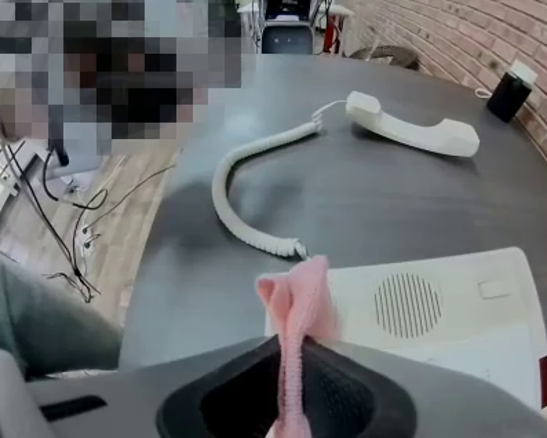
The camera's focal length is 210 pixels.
The camera sees the pink cloth located at (296, 314) at a depth of 4 inches.
When the spot at (205, 234) and the spot at (324, 95) are compared by distance to the camera, the closer is the spot at (205, 234).
The camera's distance to the spot at (470, 310) comes out to 4 inches.
